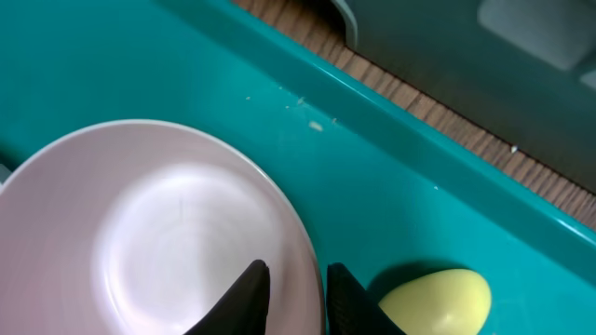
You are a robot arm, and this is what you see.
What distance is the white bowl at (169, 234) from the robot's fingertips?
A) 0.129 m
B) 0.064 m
B
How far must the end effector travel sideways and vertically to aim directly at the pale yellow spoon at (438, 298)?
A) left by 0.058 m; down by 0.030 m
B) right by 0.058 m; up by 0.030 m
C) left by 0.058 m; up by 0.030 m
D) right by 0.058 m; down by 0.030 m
D
